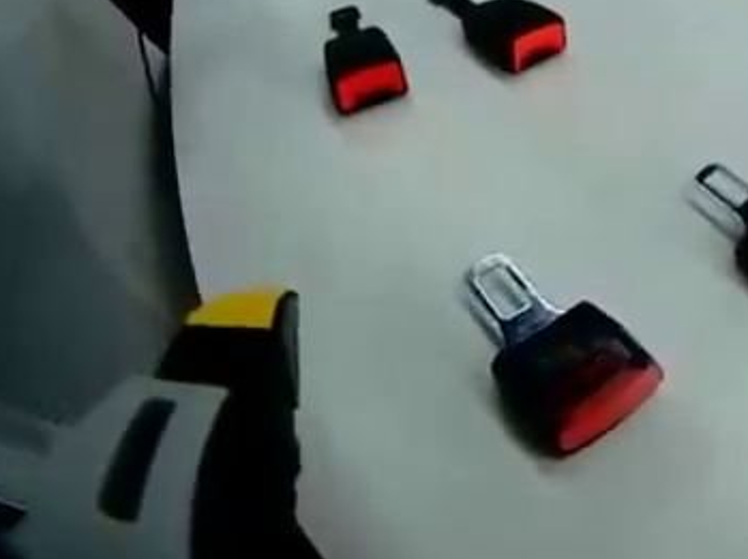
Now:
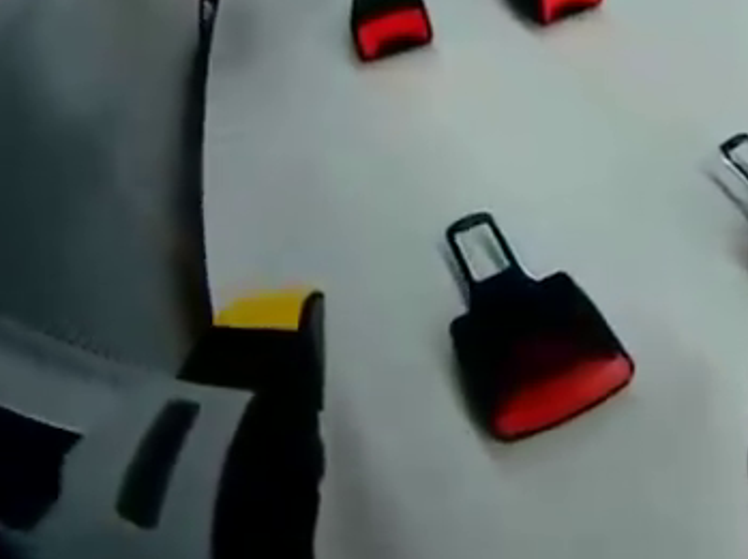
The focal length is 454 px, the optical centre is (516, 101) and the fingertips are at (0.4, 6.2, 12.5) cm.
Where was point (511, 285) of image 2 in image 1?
[537, 320]
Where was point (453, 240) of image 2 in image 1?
[472, 284]
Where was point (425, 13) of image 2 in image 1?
[400, 66]
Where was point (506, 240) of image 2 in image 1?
[523, 279]
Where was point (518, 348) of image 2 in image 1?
[562, 371]
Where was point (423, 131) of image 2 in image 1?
[414, 183]
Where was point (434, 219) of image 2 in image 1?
[444, 267]
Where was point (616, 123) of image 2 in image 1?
[595, 162]
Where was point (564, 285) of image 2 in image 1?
[589, 312]
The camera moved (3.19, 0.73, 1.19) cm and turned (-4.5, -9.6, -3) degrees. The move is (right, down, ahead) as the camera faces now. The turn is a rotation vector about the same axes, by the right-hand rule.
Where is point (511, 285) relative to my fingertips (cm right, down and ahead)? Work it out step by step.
Match in image 1: (537, 320)
Lens distortion: noticeable, but triangulation still works here
Without the rotation = (537, 320) rotated by (4.5, 9.6, 3) degrees = (602, 284)
Shift in x = 602 - 511 = 91 px
Pixels from centre = 602 - 516 = 86 px
Depth = (focal length · move right - pixels from centre · move ahead) / shift = (454 · 3.19 - 86 · 1.19) / 91 = (1448.26 - 102.34) / 91 = 1345.92 / 91 = 14.8 cm
Right of the camera ≈ -0.2 cm
Down from the camera ≈ 6.4 cm
From the fingertips = (right, down, depth) - fingertips = (-0.2, 6.4, 14.8) - (0.4, 6.2, 12.5) = (-0.6, 0.2, 2.3) cm
Between the fingers? no
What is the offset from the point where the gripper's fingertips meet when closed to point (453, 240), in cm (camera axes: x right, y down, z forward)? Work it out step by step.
Match in image 1: (472, 284)
Lens distortion: small
Without the rotation = (472, 284) rotated by (4.5, 9.6, 3) degrees = (540, 243)
Shift in x = 540 - 453 = 87 px
Pixels from centre = 540 - 516 = 24 px
Depth = (focal length · move right - pixels from centre · move ahead) / shift = (454 · 3.19 - 24 · 1.19) / 87 = (1448.26 - 28.56) / 87 = 1419.7 / 87 = 16.3 cm
Right of the camera ≈ -2.4 cm
Down from the camera ≈ 5.2 cm
From the fingertips = (right, down, depth) - fingertips = (-2.4, 5.2, 16.3) - (0.4, 6.2, 12.5) = (-2.8, -1.0, 3.8) cm
Between the fingers? no
